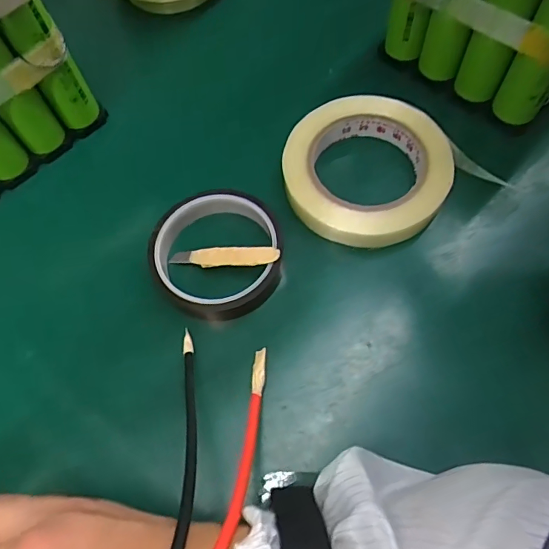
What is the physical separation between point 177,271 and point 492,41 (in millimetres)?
274

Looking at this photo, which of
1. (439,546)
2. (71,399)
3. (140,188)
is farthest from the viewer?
(140,188)

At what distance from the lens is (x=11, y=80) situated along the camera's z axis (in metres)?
0.315

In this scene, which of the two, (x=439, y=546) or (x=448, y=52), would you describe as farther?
(x=448, y=52)

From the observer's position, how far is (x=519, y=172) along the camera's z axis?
0.346m

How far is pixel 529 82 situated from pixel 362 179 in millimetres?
133

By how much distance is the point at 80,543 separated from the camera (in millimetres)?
190

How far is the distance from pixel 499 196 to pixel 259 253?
0.180 m

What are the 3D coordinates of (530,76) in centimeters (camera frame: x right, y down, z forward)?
(17.8, -13.7, 32.8)

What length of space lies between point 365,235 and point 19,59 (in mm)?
255

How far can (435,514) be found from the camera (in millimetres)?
216

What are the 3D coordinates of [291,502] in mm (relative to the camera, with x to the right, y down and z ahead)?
(8, 108, 223)

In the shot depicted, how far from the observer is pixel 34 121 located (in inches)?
14.04

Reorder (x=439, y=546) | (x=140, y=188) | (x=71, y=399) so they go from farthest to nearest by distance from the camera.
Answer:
(x=140, y=188) > (x=71, y=399) > (x=439, y=546)

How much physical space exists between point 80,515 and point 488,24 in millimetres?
373

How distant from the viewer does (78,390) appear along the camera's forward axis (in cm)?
30.8

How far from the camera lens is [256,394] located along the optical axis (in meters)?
0.282

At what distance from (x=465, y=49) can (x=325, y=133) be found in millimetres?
124

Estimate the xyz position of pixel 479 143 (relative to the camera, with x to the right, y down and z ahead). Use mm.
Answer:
(162, -104, 375)

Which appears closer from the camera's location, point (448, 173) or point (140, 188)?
point (448, 173)

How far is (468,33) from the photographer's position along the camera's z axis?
0.342 metres

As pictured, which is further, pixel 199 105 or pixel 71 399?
pixel 199 105

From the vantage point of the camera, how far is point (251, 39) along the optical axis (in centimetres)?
44.2
